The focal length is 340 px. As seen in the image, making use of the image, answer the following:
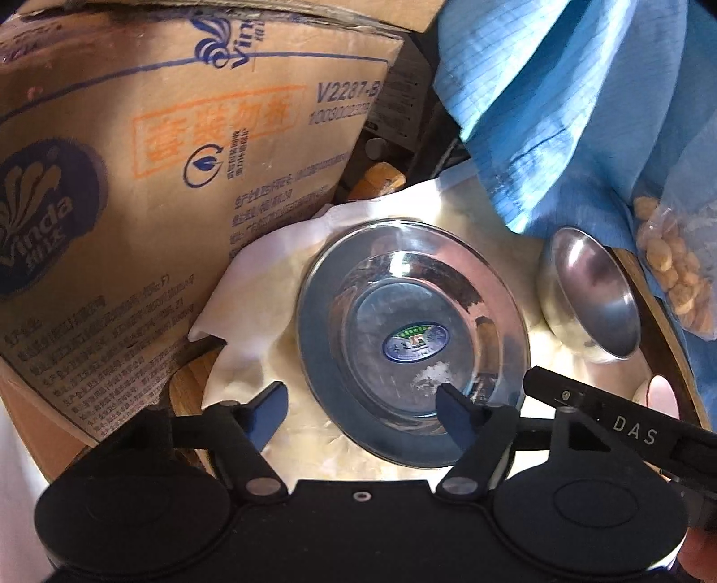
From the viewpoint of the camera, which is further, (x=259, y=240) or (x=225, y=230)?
(x=259, y=240)

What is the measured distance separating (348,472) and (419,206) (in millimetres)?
184

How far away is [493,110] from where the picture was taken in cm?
17.3

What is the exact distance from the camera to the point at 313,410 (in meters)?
0.18

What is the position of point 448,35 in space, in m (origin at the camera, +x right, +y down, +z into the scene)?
(0.047, -0.145, 0.129)

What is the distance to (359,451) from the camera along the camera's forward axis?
174 mm

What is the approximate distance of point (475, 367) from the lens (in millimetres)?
216

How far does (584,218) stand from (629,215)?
68mm

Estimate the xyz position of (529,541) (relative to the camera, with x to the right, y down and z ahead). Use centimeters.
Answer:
(2.8, 3.9, 4.0)

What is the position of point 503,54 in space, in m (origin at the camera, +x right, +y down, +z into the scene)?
(0.076, -0.134, 0.126)

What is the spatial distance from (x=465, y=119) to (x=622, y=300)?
0.741 ft

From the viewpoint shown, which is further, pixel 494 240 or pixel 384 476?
pixel 494 240

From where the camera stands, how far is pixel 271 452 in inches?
6.04

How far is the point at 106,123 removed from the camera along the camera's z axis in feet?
0.17

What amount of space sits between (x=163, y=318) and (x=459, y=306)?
187 millimetres

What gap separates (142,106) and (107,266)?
5.0cm

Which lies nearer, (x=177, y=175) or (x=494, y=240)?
(x=177, y=175)

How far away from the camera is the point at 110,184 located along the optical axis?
0.07m

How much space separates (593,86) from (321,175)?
6.67 inches

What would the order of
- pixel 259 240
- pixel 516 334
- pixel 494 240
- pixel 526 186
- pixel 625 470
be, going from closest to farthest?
pixel 625 470 → pixel 259 240 → pixel 526 186 → pixel 516 334 → pixel 494 240

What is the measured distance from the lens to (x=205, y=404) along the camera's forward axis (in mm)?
144

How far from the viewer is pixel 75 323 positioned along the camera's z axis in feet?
0.26

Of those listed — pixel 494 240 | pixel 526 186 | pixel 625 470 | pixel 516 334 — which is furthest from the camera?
pixel 494 240
